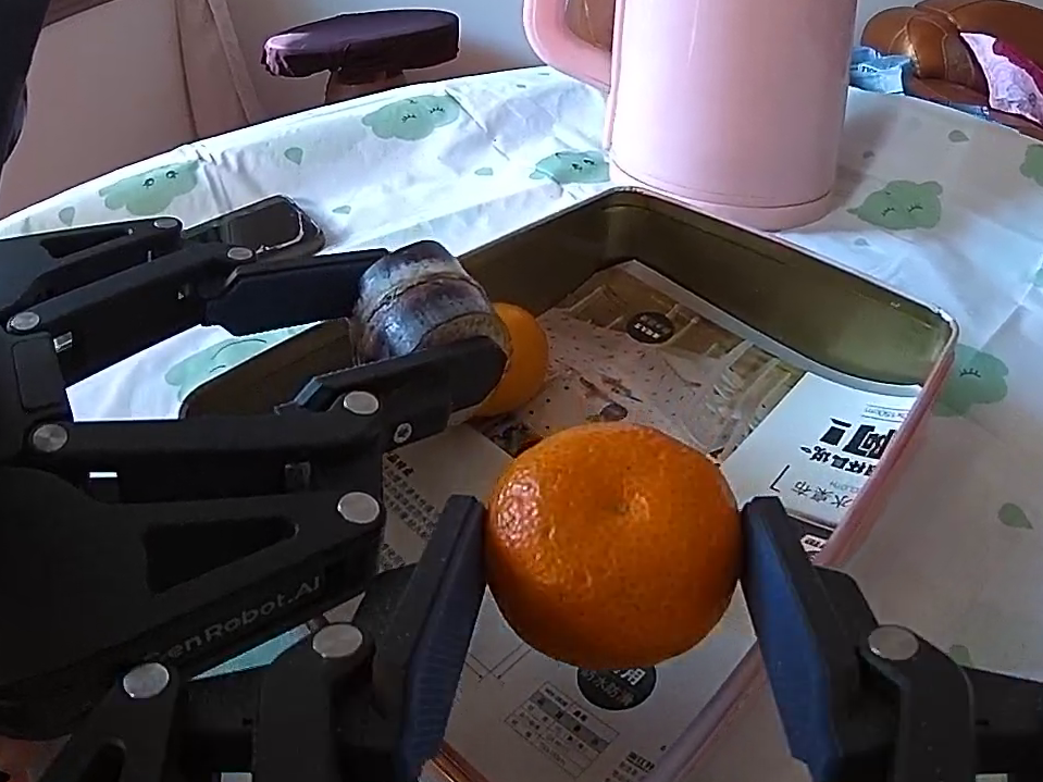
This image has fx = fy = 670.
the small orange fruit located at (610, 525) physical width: 4 cm
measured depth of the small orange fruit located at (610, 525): 11 cm
